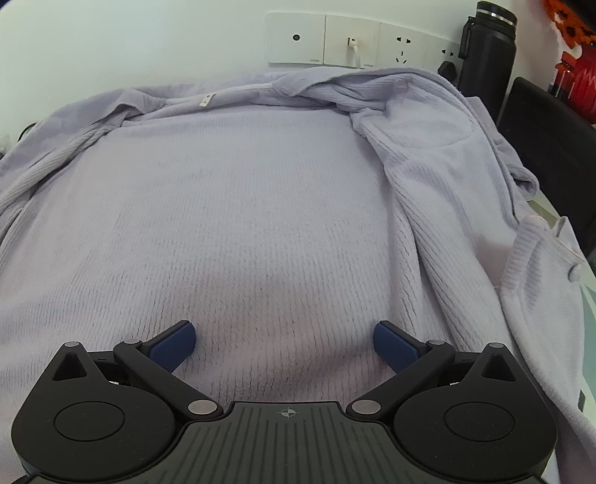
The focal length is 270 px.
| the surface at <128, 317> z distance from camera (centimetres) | 15.6 |
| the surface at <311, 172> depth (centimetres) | 25.9 |
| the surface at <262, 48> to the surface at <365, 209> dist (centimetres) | 33.5 |
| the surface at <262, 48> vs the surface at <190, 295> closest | surface at <190, 295> |
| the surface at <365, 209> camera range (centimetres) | 22.8 |
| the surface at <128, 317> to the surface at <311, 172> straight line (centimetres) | 20.2 |
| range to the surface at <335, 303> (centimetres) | 16.6 |
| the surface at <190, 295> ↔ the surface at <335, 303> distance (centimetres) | 9.1 |
